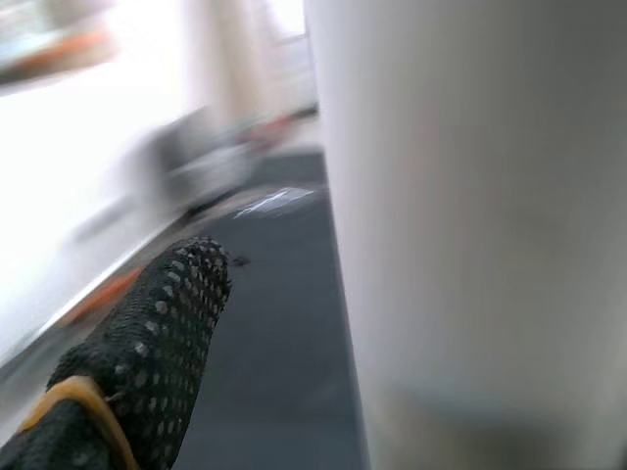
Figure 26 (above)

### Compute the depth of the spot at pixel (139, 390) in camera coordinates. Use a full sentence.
From the lens, the spot at pixel (139, 390) is about 60 millimeters away.

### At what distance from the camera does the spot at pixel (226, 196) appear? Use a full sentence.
The spot at pixel (226, 196) is at a depth of 695 millimeters.

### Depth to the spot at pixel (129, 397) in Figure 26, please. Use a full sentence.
The range from the camera to the spot at pixel (129, 397) in Figure 26 is 59 millimeters.

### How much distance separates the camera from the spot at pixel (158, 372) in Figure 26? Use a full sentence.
The z-distance from the camera to the spot at pixel (158, 372) in Figure 26 is 63 millimeters.

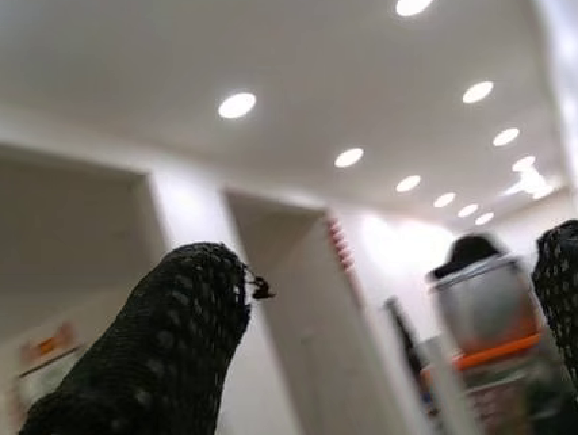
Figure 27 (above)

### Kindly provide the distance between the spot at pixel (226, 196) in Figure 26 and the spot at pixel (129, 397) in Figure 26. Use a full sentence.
The spot at pixel (226, 196) in Figure 26 and the spot at pixel (129, 397) in Figure 26 are 654 millimeters apart.

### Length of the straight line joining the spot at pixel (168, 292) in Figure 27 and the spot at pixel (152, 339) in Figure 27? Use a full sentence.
A straight line from the spot at pixel (168, 292) in Figure 27 to the spot at pixel (152, 339) in Figure 27 would be 7 millimeters long.

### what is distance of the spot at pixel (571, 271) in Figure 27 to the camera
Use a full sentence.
The depth of the spot at pixel (571, 271) in Figure 27 is 81 millimeters.

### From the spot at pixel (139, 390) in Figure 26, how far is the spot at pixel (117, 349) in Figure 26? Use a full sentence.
The spot at pixel (117, 349) in Figure 26 lies at a distance from the spot at pixel (139, 390) in Figure 26 of about 7 millimeters.

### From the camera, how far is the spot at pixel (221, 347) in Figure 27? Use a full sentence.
Along the camera's viewing axis, the spot at pixel (221, 347) in Figure 27 is 88 millimeters out.

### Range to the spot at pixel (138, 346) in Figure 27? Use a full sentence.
Along the camera's viewing axis, the spot at pixel (138, 346) in Figure 27 is 76 millimeters out.

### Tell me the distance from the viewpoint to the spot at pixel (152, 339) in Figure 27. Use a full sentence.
Relative to the camera, the spot at pixel (152, 339) in Figure 27 sits at a depth of 76 millimeters.

